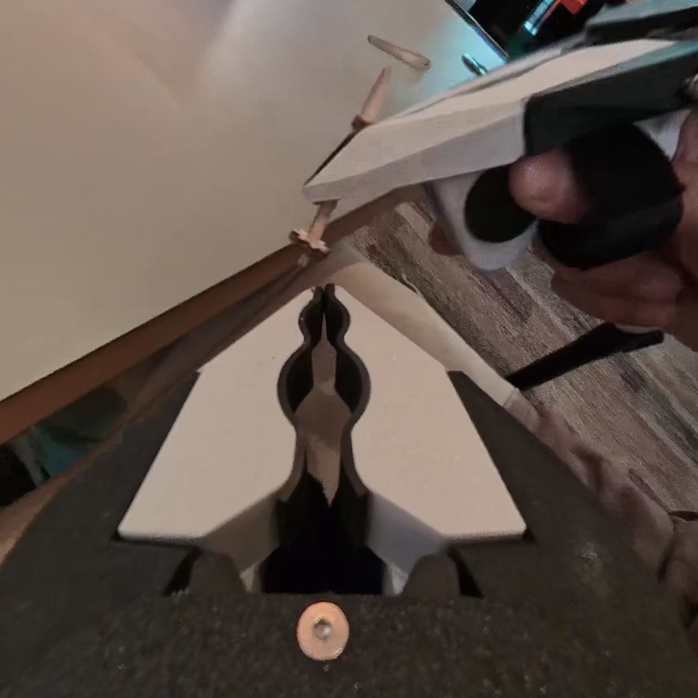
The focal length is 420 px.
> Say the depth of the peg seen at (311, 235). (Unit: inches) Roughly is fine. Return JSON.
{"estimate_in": 6}
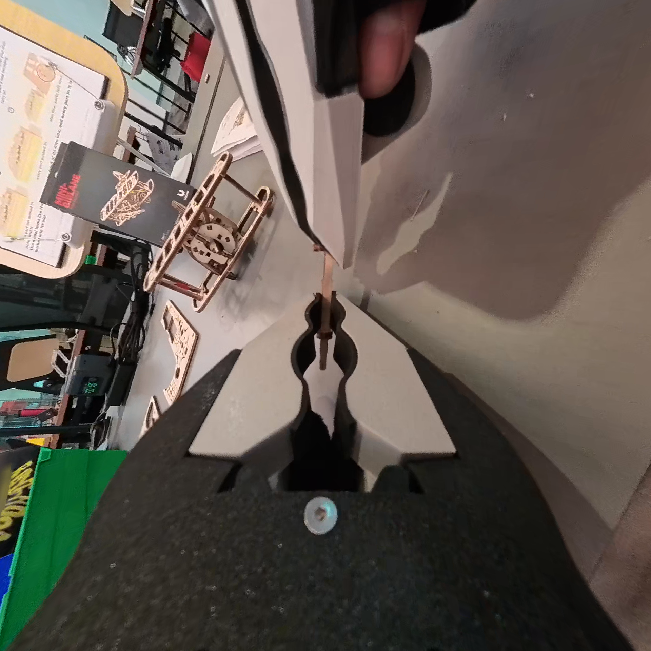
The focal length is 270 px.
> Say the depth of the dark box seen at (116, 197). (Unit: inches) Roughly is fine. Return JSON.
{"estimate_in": 15}
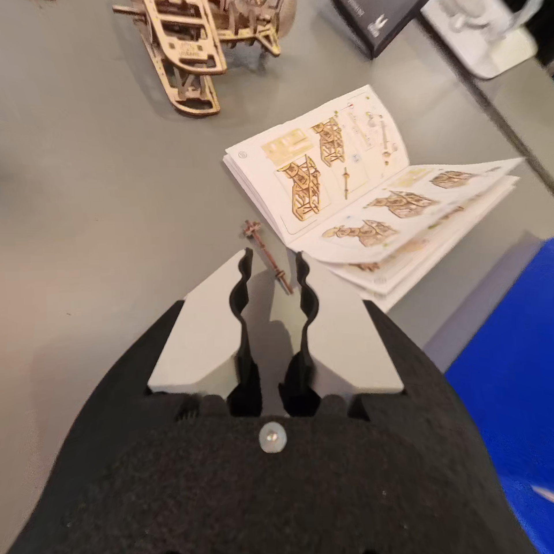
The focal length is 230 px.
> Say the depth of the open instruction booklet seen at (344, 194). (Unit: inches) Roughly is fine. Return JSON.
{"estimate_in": 8}
